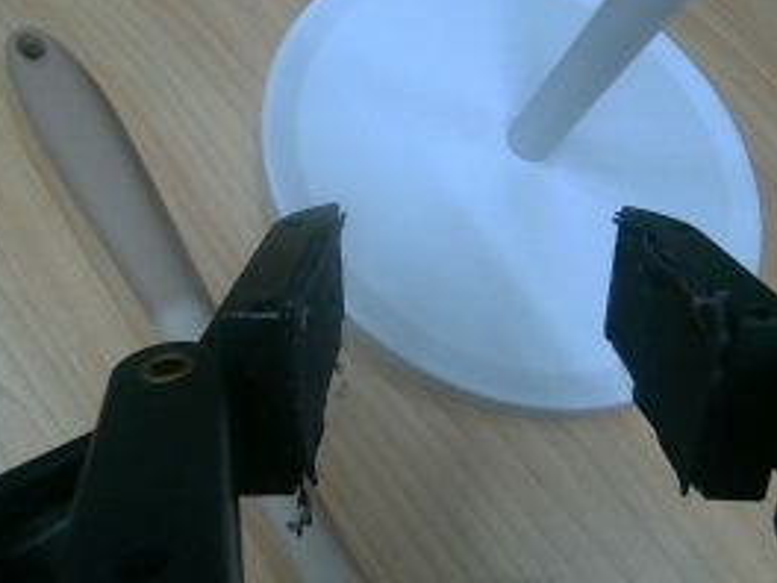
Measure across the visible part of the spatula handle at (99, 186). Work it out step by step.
Real size ≈ 2.3 cm
Opposite edges: (73, 200), (141, 165)
Size in pixels = √((141 - 73)² + (200 - 165)²) = 76 px
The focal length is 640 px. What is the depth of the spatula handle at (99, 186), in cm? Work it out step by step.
Distance from the camera = focal length × real size / size in pixels = 640 × 2.3 / 76 = 19.4 cm
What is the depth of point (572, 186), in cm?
25.2
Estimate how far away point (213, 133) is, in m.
0.237
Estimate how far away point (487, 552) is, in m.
0.197
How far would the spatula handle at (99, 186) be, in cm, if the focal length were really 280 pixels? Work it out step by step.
Distance from the camera = focal length × real size / size in pixels = 280 × 2.3 / 76 = 8.5 cm
